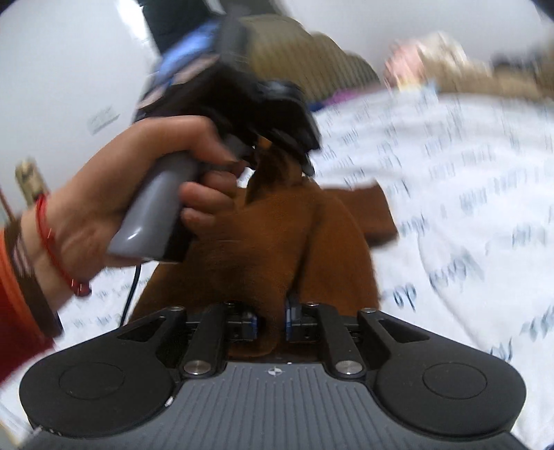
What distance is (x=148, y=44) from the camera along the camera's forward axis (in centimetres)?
108.5

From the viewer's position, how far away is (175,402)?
43 millimetres

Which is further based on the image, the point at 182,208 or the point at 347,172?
the point at 347,172

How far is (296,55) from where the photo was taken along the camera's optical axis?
58.55 inches

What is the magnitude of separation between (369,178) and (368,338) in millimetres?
245

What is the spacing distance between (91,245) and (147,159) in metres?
0.051

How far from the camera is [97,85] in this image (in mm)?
996

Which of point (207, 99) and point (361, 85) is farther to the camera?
point (361, 85)

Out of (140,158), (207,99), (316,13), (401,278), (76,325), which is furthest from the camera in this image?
(316,13)

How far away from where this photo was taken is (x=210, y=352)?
0.062m

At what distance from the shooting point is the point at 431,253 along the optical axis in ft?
0.519

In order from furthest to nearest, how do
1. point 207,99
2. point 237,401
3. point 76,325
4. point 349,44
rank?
point 349,44 → point 76,325 → point 207,99 → point 237,401

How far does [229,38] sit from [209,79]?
34 millimetres

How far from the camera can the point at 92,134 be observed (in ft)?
3.466

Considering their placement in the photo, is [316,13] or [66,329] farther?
[316,13]

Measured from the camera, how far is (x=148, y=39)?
107.6cm

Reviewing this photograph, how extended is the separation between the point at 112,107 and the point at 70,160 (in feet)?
1.195

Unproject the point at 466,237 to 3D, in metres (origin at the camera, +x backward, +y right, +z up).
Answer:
(-0.149, 0.140, -0.004)

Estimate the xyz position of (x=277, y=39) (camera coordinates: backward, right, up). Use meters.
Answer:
(-1.395, 0.024, 1.300)

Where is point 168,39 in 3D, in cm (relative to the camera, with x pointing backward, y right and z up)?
(-118.6, -65.8, 120.9)

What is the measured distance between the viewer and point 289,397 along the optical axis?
0.047m

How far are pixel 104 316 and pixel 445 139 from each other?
509 mm

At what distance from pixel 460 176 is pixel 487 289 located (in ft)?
0.475
